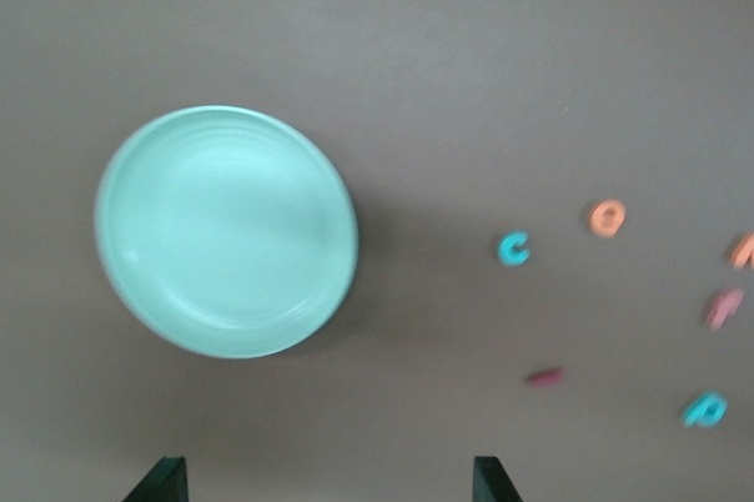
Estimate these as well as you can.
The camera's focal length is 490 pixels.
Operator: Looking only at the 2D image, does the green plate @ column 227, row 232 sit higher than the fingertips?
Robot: yes
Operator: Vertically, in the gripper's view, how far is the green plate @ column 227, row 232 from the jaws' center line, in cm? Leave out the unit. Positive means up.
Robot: 8.3
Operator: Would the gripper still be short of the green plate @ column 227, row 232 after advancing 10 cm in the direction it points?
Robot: yes
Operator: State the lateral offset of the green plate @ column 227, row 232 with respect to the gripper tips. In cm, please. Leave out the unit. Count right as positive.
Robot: -9.8
